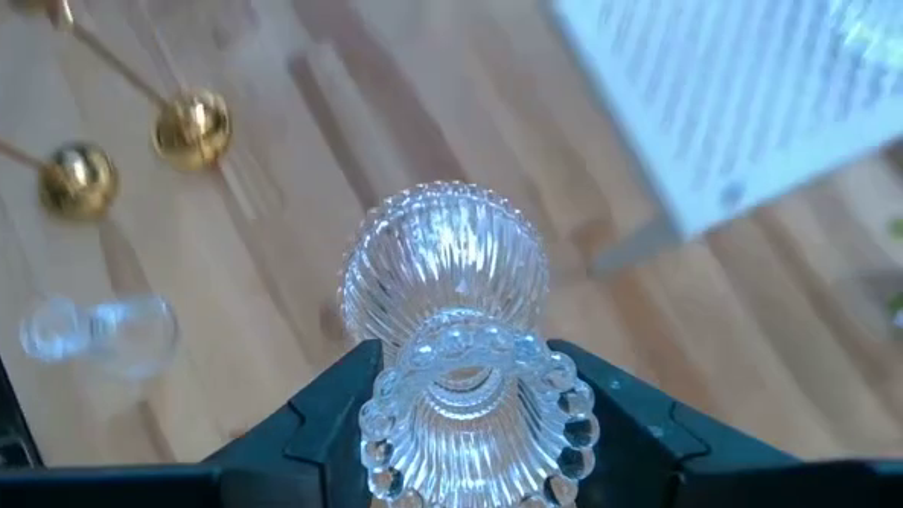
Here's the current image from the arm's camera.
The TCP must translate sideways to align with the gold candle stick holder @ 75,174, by 0.303 m left.
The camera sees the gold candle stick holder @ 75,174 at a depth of 0.407 m.
